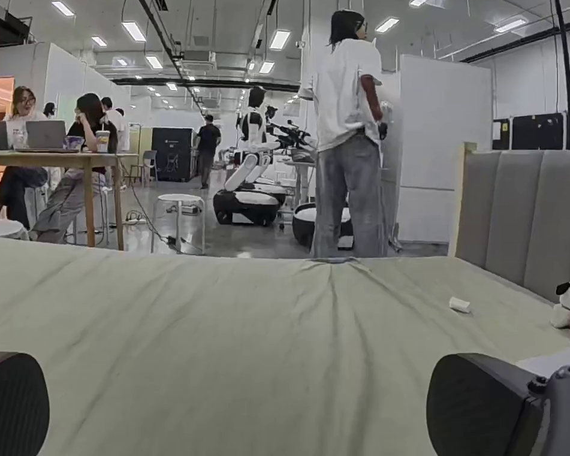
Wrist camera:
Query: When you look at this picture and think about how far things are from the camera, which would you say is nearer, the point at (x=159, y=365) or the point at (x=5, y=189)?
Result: The point at (x=159, y=365) sits closer.
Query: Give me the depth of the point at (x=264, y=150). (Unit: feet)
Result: Somewhere near 11.6 feet.
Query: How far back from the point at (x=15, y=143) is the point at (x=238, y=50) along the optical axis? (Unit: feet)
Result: by 20.6 feet
